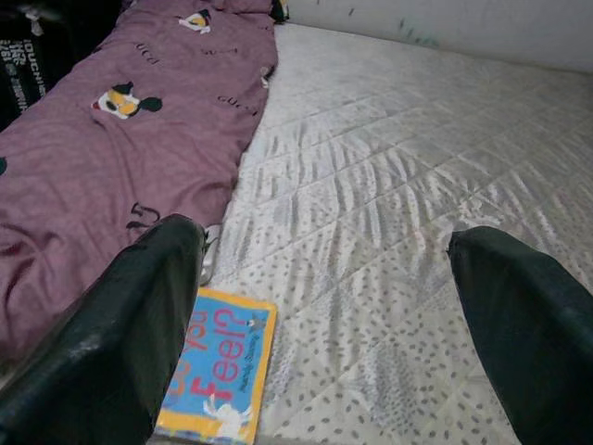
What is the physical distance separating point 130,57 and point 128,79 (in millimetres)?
99

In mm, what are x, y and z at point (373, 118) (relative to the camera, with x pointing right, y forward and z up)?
(179, 884, 231)

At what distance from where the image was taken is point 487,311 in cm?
8.4

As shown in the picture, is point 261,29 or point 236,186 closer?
point 236,186

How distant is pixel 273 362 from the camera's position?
427mm

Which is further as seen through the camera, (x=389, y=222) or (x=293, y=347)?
(x=389, y=222)

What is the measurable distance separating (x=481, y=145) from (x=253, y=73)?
0.559 metres

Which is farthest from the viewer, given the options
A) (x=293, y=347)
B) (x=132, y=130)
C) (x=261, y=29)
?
(x=261, y=29)

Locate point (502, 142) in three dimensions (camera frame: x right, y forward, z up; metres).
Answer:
(0.487, 0.894, 0.176)

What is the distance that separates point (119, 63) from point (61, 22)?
1.203 feet

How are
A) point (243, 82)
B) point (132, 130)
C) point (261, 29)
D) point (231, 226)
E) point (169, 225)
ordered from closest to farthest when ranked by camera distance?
point (169, 225) → point (231, 226) → point (132, 130) → point (243, 82) → point (261, 29)

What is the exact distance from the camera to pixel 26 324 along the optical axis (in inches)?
14.41

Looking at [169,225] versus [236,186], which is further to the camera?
[236,186]

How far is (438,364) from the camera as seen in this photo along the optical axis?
1.483 ft

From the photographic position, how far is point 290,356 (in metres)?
0.435

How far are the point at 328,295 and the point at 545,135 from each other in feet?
2.637

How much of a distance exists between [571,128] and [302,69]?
74.1 cm

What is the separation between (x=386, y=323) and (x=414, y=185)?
316mm

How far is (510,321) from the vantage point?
7.5cm

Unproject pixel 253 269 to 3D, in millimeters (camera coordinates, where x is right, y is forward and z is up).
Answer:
(-60, 517, -72)

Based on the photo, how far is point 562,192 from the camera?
2.547 feet

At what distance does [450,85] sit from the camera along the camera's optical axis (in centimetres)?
110.1

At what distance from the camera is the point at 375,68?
3.658 feet
